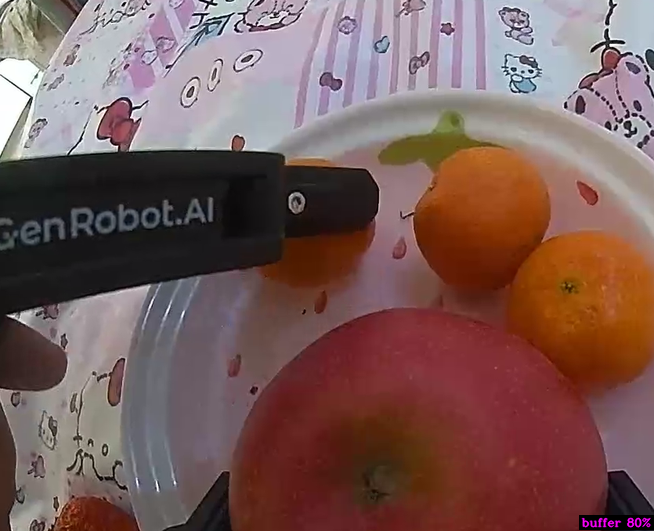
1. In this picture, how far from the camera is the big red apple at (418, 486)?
roughly 3 inches
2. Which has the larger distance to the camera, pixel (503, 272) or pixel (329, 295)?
pixel (329, 295)
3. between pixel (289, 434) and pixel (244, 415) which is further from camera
pixel (244, 415)
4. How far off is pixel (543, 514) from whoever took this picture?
roughly 3 inches
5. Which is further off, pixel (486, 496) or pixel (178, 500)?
pixel (178, 500)
